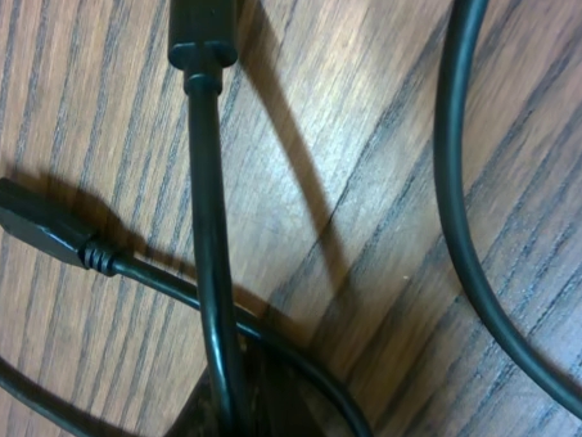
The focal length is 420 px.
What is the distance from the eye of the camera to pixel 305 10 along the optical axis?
0.262 ft

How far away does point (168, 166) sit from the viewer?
0.306 ft

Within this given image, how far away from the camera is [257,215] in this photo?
90mm

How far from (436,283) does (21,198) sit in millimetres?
98

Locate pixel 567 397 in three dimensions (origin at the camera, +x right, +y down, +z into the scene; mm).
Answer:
(50, 33, 80)

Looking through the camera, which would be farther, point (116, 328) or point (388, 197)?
point (116, 328)

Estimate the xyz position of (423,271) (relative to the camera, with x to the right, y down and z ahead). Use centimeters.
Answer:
(2.6, 1.0, 8.4)

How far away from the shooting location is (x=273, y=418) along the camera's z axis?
63 mm

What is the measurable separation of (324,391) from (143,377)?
0.159ft

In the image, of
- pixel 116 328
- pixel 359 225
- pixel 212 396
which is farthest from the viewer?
pixel 116 328

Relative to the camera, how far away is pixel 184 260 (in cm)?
9.7

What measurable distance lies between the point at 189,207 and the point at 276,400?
0.046m

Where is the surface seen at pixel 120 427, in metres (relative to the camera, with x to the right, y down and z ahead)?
(-0.048, 0.058, 0.112)

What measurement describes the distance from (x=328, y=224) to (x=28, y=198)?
7.4cm

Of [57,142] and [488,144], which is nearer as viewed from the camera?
[488,144]

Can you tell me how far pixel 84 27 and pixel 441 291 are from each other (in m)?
0.097

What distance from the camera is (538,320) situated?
80 millimetres

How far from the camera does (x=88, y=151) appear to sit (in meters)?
0.098

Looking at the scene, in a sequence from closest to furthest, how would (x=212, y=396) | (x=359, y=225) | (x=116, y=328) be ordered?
1. (x=212, y=396)
2. (x=359, y=225)
3. (x=116, y=328)

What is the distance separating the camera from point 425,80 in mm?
77

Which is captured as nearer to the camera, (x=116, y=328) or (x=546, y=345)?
(x=546, y=345)

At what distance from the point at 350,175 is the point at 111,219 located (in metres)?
0.059

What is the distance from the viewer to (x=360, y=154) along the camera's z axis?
82 mm
